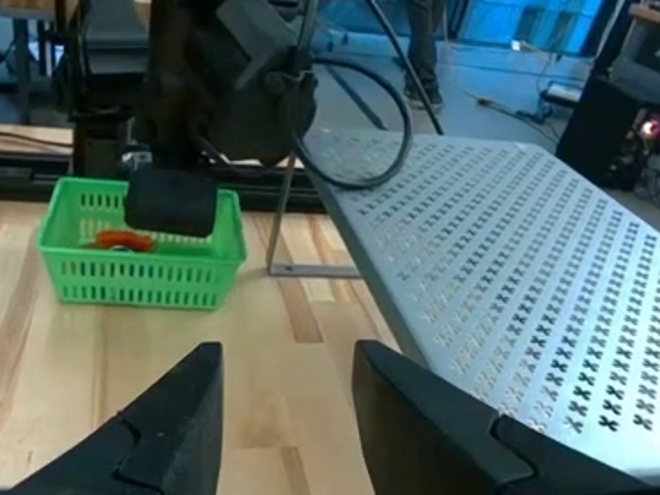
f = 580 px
[INFO] the green tray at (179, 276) side relative to gripper (left/right): left
